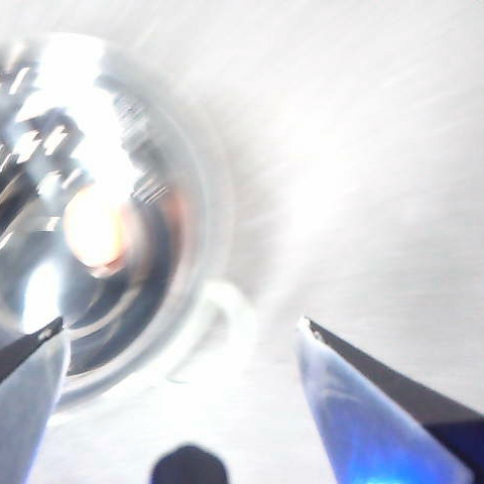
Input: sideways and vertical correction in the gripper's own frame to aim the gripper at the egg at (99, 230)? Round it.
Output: left: 7 centimetres, down: 6 centimetres
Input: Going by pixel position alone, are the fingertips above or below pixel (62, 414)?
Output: above
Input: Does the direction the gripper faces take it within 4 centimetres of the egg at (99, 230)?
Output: no
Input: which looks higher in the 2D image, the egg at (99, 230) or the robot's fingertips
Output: the egg at (99, 230)
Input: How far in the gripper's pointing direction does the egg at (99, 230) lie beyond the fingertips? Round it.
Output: approx. 25 centimetres
